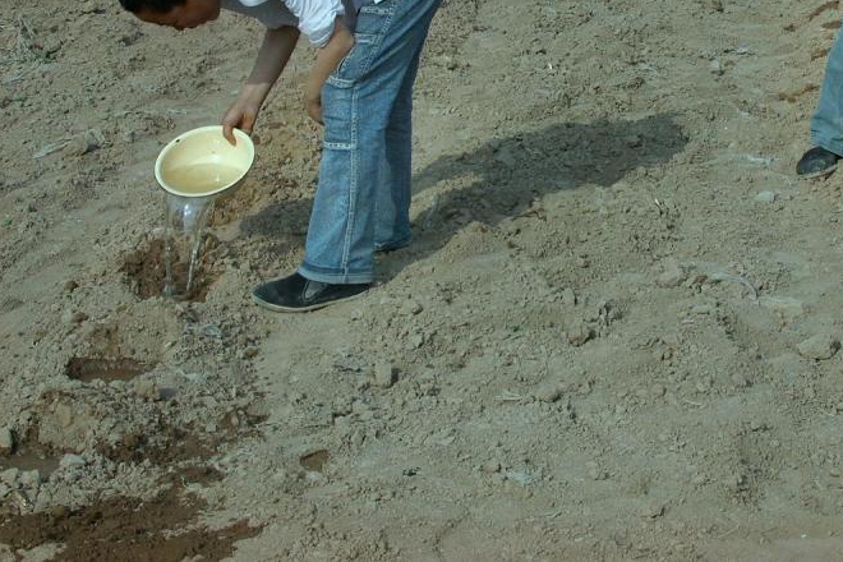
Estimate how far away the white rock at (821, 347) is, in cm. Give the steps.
Endpoints: (796, 348), (841, 344)
Physical size ≈ 13.8 cm
Size in pixels = √((841 - 796)² + (348 - 344)²) = 45 px
Focal length ≈ 1340 px
Distance = focal length × physical size / size in pixels = 1340 × 13.8 / 45 = 410.9 cm
